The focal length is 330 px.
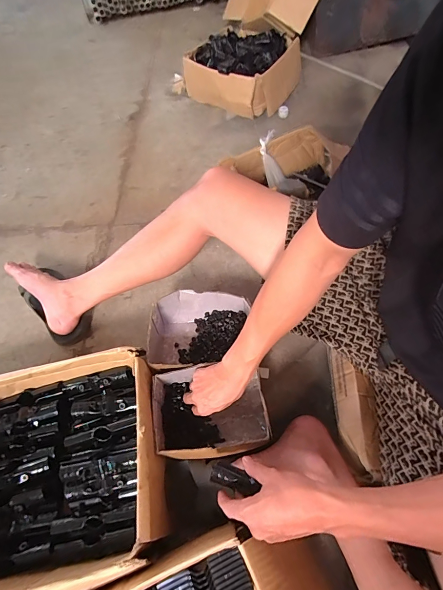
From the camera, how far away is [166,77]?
134.6cm

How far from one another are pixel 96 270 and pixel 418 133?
61.1cm

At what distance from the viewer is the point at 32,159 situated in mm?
1086

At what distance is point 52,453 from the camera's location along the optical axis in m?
0.58

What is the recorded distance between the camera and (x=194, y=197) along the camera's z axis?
0.60 m

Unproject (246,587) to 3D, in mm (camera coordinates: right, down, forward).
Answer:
(37, 428, 483)

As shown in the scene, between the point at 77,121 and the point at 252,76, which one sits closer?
the point at 252,76

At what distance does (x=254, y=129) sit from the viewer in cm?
113.3

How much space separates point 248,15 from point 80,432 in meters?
1.66

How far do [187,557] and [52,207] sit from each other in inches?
36.04

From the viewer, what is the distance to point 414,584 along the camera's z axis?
1.118ft

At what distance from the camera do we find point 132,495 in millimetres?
530

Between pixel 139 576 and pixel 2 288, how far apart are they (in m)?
0.71

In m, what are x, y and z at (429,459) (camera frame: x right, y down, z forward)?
(0.244, 0.194, 0.389)

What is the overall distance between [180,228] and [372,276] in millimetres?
341

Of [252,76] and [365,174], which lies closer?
[365,174]

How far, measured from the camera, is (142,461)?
1.623ft

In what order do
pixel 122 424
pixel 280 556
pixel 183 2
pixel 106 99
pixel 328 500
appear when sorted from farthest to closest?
1. pixel 183 2
2. pixel 106 99
3. pixel 122 424
4. pixel 280 556
5. pixel 328 500

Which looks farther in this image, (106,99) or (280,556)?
(106,99)

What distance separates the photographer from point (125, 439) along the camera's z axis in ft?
1.86

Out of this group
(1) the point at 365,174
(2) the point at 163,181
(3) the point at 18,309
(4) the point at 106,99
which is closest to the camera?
(1) the point at 365,174

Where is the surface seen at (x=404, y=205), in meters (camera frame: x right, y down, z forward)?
(0.167, -0.082, 0.302)
